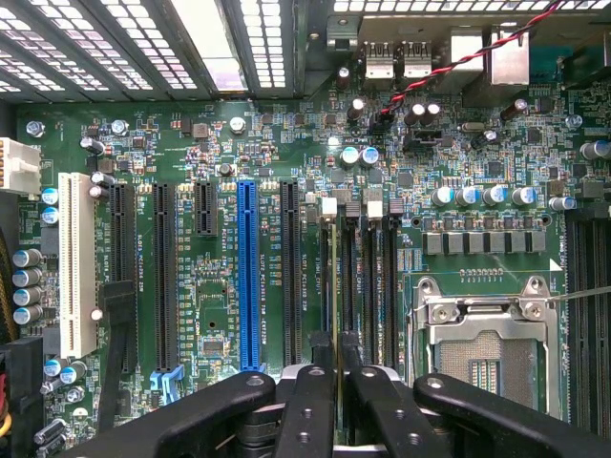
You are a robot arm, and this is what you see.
> What's nearer the camera in this picture, point (542, 428) or point (16, 421)?
A. point (542, 428)
B. point (16, 421)
A.
> What's the distance between the open processor socket located at (483, 348) and point (545, 140)?
A. 111 mm
B. 204 mm
A.
> What is the direct line distance between point (591, 344) and point (16, 421)?
A. 161 mm
B. 93 mm
C. 278 mm
C.
> How much is the distance from the green motherboard located at (220, 144) to point (581, 253)?
A. 93 mm
B. 191 mm
B.
> Looking at this photo, what's the depth of point (591, 344)?
A. 190 mm
B. 101 mm
A.
> Between point (542, 428) and point (570, 322), what's the distance?
A. 138 mm
B. 297 mm
A.
> the camera and the green motherboard located at (220, 144) more than 320 mm apart?
A. Yes
B. No
B.
> Say the depth of the open processor socket located at (483, 348).
A. 304 mm
B. 803 mm
C. 494 mm
D. 187 mm
D.
